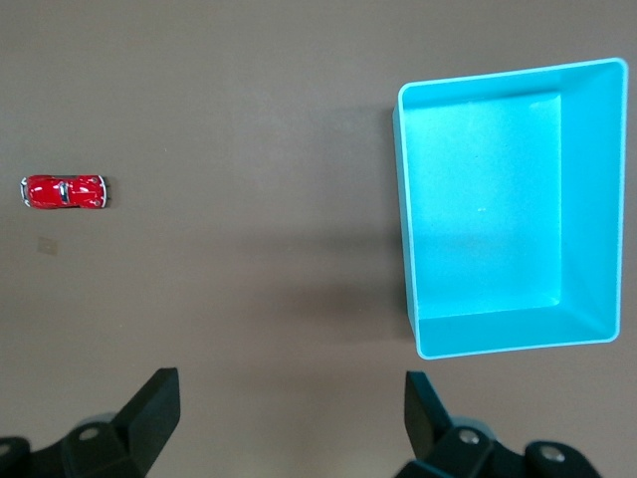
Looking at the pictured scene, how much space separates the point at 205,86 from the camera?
509mm

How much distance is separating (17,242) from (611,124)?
2.574 feet

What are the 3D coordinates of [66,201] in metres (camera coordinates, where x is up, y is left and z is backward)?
(0.052, 0.343, -0.514)

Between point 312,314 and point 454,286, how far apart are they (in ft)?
0.681

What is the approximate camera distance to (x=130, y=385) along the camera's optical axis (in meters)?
0.589

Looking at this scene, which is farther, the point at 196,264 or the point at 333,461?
the point at 333,461

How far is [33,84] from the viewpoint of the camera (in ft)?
1.690

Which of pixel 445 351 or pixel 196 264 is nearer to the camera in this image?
pixel 445 351

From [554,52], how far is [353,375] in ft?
1.701

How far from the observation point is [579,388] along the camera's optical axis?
1.871 feet

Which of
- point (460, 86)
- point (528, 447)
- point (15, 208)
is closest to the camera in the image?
point (528, 447)

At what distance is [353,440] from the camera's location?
1.954 feet

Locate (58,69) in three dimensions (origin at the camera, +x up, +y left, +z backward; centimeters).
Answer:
(22.9, 35.2, -51.1)

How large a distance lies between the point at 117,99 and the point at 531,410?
0.747m

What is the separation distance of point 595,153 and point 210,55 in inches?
19.37

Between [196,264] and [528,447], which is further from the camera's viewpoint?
[196,264]

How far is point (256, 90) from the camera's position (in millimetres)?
509

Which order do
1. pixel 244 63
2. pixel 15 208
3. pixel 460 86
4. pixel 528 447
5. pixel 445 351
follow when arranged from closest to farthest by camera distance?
1. pixel 528 447
2. pixel 460 86
3. pixel 445 351
4. pixel 244 63
5. pixel 15 208

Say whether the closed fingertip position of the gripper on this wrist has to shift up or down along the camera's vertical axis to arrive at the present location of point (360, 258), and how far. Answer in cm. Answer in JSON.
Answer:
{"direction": "up", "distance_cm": 3.5}

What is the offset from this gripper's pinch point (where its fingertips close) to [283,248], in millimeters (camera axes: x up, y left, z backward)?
(49, 43, -381)

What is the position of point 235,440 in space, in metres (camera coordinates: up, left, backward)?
(-0.314, 0.135, -0.601)

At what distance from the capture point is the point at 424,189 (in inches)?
20.66

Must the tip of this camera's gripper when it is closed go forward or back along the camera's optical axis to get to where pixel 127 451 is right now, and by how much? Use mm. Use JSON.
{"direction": "back", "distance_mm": 52}

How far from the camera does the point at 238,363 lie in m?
0.578

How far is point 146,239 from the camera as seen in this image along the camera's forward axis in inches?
21.60

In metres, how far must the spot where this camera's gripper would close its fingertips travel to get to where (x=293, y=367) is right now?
0.434

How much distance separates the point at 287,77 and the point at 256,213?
0.610ft
